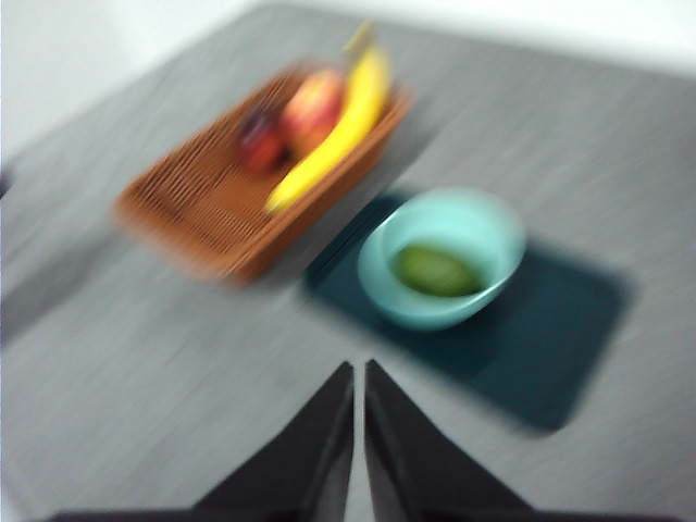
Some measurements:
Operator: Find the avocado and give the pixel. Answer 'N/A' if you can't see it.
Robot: (x=437, y=271)
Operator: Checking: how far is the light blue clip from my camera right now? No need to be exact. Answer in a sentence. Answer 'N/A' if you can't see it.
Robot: N/A
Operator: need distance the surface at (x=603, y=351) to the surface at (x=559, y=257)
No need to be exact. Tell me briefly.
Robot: 4 in or so.
